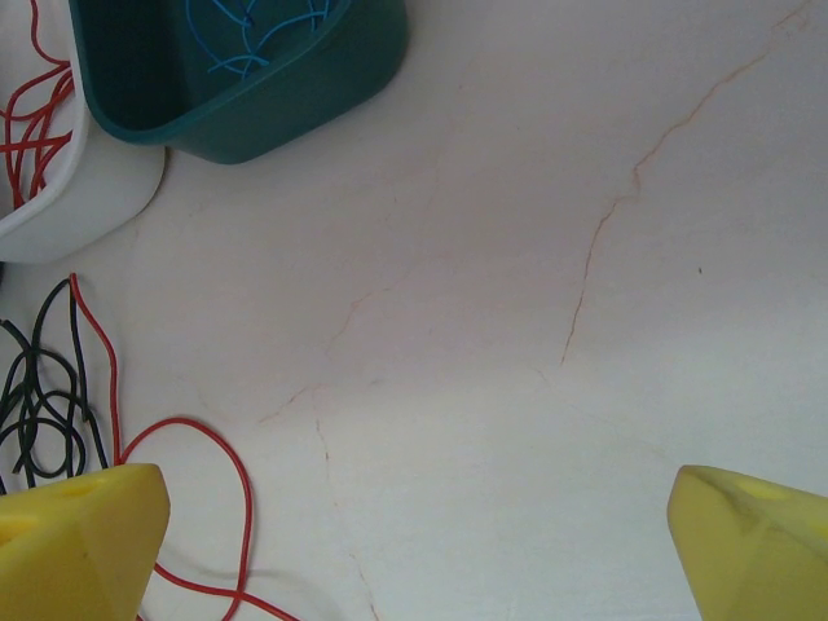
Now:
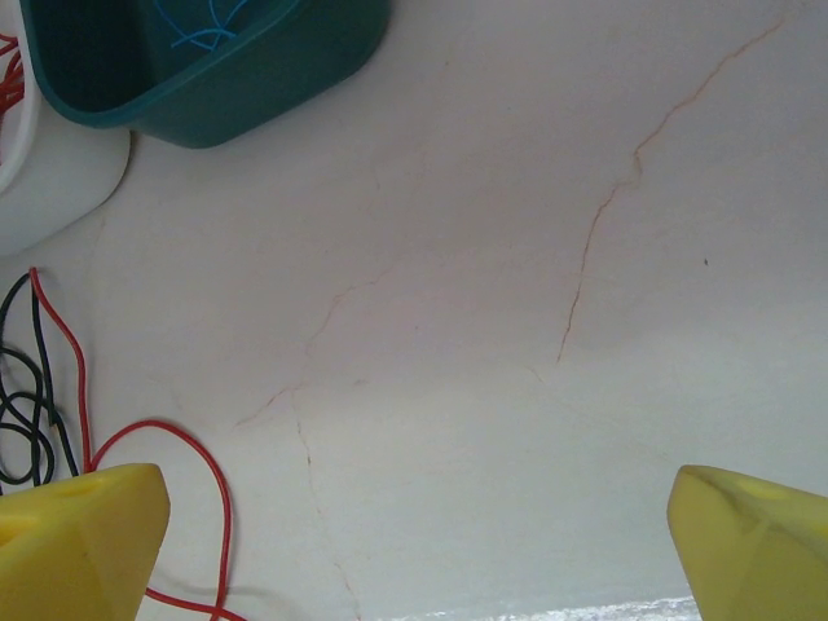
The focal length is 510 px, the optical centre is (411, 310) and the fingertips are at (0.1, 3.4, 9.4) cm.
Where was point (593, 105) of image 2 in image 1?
[595, 126]
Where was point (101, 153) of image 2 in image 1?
[139, 168]
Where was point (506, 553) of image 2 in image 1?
[512, 544]
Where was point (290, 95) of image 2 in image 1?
[315, 116]
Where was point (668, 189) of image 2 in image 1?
[665, 203]
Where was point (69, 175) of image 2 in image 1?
[110, 187]
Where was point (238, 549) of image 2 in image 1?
[259, 539]
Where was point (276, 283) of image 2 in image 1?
[298, 290]
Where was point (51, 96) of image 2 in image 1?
[98, 115]
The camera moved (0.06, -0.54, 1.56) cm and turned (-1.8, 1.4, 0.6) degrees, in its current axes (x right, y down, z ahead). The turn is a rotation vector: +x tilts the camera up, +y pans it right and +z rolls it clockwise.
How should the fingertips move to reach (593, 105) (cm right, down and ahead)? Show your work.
Match in image 1: (595, 126)
Lens distortion: small
Corrected for the turn = (595, 126) rotated by (1.8, -1.4, -0.6) degrees = (581, 107)
Disparity in x = 581 - 593 = -12 px
Pixels from centre = 581 - 411 = 170 px
Depth = (focal length * move right - pixels from centre * move ahead) / disparity = (510 * 0.06 - 170 * 1.56) / (-12) = (30.6 - 265.2) / (-12) = -234.6 / (-12) = 19.6 cm
Right of the camera = (x - centre x) * depth / focal length = (593 - 411) * 19.6 / 510 = 7.0 cm
Down from the camera = (y - centre y) * depth / focal length = (105 - 310) * 19.6 / 510 = -7.9 cm
From the fingertips = (right, down, depth) - fingertips = (7.0, -7.9, 19.6) - (0.1, 3.4, 9.4) = (6.9, -11.3, 10.2) cm
Would closing now pinch that exact spot? no
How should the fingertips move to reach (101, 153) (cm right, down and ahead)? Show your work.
Match in image 1: (139, 168)
Lens distortion: small
Corrected for the turn = (139, 168) rotated by (1.8, -1.4, -0.6) degrees = (119, 152)
Disparity in x = 119 - 101 = 18 px
Pixels from centre = 119 - 411 = -292 px
Depth = (focal length * move right - pixels from centre * move ahead) / disparity = (510 * 0.06 - (-292) * 1.56) / 18 = (30.6 - (-455.52)) / 18 = 486.12 / 18 = 27.0 cm
Right of the camera ~ -16.6 cm
Down from the camera ~ -8.5 cm
From the fingertips = (right, down, depth) - fingertips = (-16.6, -8.5, 27.0) - (0.1, 3.4, 9.4) = (-16.7, -11.9, 17.6) cm
Would closing now pinch that exact spot? no
